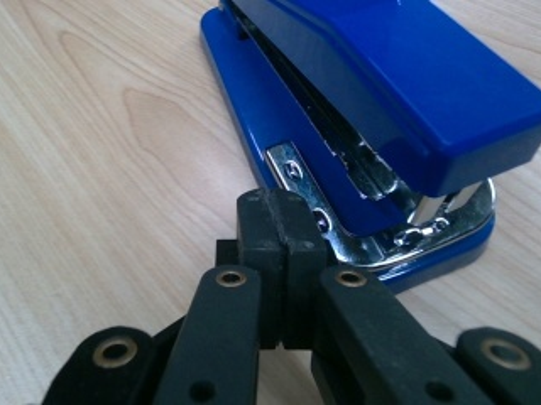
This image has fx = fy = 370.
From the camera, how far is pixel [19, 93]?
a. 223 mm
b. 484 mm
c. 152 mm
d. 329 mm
c
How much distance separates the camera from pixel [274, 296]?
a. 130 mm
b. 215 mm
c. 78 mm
c
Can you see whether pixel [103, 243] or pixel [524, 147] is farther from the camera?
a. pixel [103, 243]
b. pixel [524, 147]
a
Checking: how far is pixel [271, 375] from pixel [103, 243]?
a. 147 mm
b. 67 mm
b
